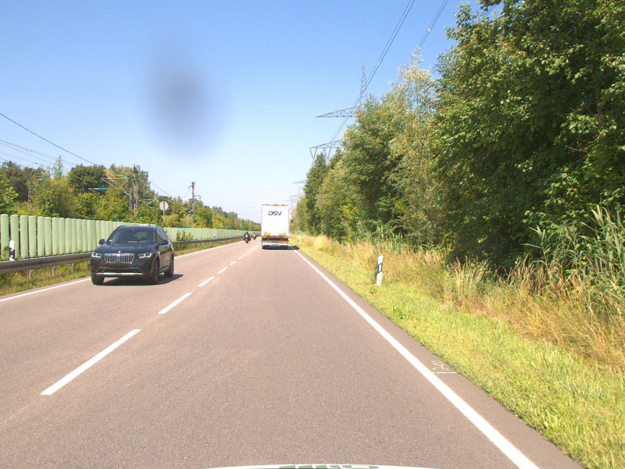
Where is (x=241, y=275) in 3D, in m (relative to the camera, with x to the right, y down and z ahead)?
(-2.51, 1.38, 22.12)

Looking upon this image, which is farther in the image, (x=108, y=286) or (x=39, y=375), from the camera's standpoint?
(x=108, y=286)

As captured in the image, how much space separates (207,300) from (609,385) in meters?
9.52

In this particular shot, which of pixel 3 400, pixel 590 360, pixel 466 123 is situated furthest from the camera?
pixel 466 123

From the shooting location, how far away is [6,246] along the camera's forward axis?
56.5ft

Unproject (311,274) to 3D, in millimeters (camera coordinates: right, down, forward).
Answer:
(-42, 1405, 23020)

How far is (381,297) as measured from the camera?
14082mm

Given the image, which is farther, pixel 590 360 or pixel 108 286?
pixel 108 286

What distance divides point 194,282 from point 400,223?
17.4 meters

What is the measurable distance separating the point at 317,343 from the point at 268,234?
47.9 m

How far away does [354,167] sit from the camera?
35.6 meters

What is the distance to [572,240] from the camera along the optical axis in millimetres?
12771

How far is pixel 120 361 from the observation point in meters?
7.43

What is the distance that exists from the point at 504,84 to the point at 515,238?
17.4ft

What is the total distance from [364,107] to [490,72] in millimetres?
21436

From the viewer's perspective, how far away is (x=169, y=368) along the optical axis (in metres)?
7.07

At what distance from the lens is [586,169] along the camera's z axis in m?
12.9

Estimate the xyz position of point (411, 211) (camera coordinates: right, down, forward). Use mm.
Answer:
(4726, -1031, 30108)

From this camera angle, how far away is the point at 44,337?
29.8ft

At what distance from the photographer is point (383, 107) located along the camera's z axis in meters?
34.7

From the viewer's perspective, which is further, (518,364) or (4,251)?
(4,251)

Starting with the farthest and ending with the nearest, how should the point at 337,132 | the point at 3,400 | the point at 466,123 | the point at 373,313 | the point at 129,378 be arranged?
the point at 337,132 → the point at 466,123 → the point at 373,313 → the point at 129,378 → the point at 3,400

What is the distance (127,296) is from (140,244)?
188 inches
